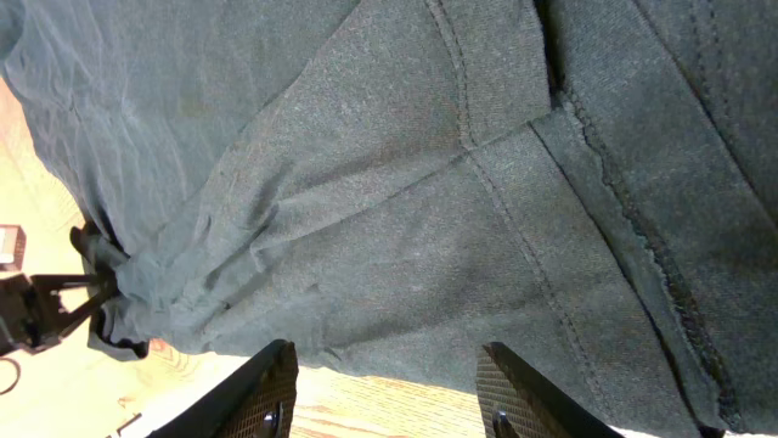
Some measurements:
How deep is the cloth @ (377,205) relative to the fingertips, in the gripper's pointing direction? Answer: roughly 7.5 cm
In the wrist-mounted camera's picture, how far above or below the tool's aim does the cloth @ (377,205) appear? Answer: up: 1.0 cm
How much left-right adjustment before the fingers are lined up with the cloth @ (377,205)? Answer: left: 0.4 cm
